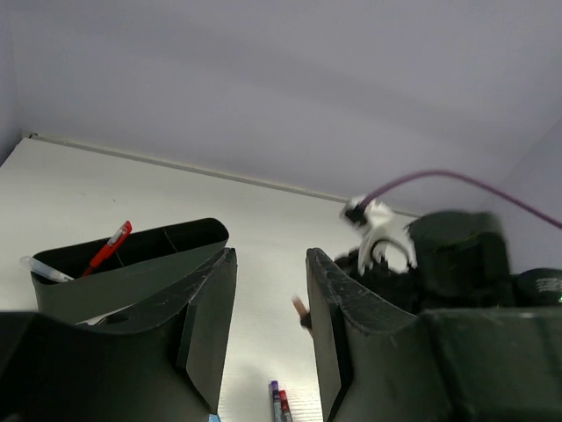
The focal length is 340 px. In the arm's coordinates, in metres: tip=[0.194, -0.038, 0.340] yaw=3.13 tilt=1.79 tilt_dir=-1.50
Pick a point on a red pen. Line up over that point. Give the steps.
Red pen: pixel (126, 229)
Where the gripper would land: below the image
Offset right in the image: about -0.117 m
Offset up in the image: about 0.209 m
Image right, in the arm's axes = (cos(yaw), sin(yaw)) = (cos(3.13), sin(3.13)) = (-1.000, 0.012)
Image up, in the arm's axes = (-sin(yaw), cos(yaw)) = (-0.012, -1.000)
Move = offset right * image right + offset up * image up = -0.117 * (-1.000, 0.012) + 0.209 * (-0.012, -1.000) = (0.114, -0.210) m
New position = tip + move = (0.194, -0.038) + (0.114, -0.210) = (0.308, -0.248) m
Length of the move = sqrt(0.114^2 + (-0.210)^2) = 0.239 m
Lined up before moving (within 0.02 m)? 0.239 >= 0.02, so no
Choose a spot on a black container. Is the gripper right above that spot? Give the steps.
Black container: pixel (162, 246)
Where the gripper would land: below the image
Offset right in the image: about -0.076 m
Offset up in the image: about 0.236 m
Image right, in the arm's axes = (cos(yaw), sin(yaw)) = (cos(3.13), sin(3.13)) = (-1.000, 0.012)
Image up, in the arm's axes = (-sin(yaw), cos(yaw)) = (-0.012, -1.000)
Move = offset right * image right + offset up * image up = -0.076 * (-1.000, 0.012) + 0.236 * (-0.012, -1.000) = (0.073, -0.237) m
New position = tip + move = (0.194, -0.038) + (0.073, -0.237) = (0.267, -0.275) m
Length of the move = sqrt(0.073^2 + (-0.237)^2) = 0.248 m
Lined up (within 0.02 m)? 0.248 >= 0.02, so no
